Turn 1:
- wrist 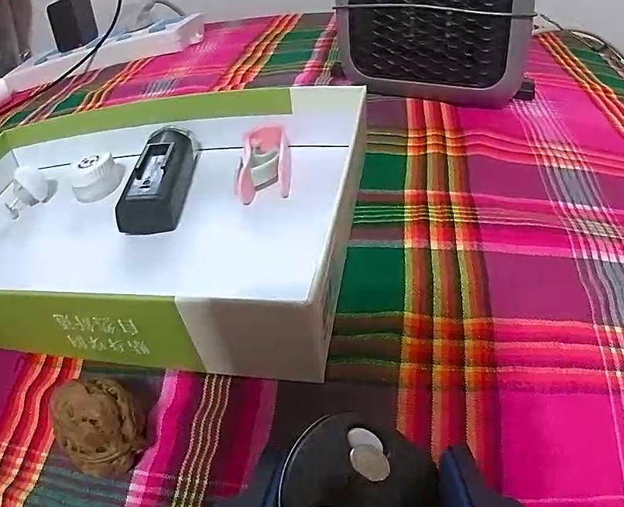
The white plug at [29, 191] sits 23.5 cm from the camera.
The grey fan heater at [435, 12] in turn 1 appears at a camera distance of 24.0 cm.
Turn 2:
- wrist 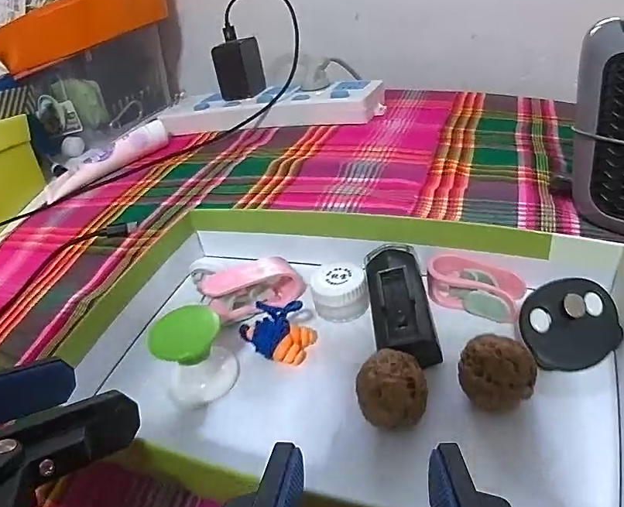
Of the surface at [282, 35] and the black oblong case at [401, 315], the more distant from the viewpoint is the surface at [282, 35].
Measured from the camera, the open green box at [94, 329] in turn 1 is 13.9 cm away.
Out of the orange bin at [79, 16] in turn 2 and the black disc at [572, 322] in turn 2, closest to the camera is the black disc.
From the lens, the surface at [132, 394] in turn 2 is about 21.0 cm away.
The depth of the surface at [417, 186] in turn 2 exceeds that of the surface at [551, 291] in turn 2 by 14.2 cm.
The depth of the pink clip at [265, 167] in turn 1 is 21.3 cm.
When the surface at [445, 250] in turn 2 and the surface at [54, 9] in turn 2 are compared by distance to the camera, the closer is the surface at [445, 250] in turn 2.
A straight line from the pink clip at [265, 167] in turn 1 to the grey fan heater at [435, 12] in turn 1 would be 13.5 cm long.
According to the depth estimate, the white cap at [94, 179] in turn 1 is 22.9 cm from the camera.
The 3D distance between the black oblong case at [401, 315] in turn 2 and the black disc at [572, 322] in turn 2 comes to 7.2 cm.
